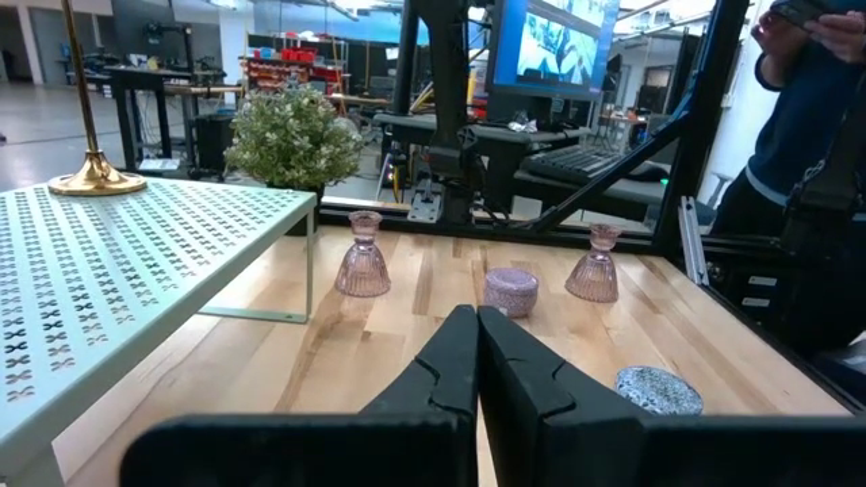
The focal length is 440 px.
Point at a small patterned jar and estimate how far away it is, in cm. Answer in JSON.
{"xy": [512, 284], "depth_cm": 46.5}
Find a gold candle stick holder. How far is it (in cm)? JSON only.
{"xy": [98, 180], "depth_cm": 35.3}
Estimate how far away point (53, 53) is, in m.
4.239
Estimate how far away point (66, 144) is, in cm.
334.6
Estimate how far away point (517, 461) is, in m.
0.071
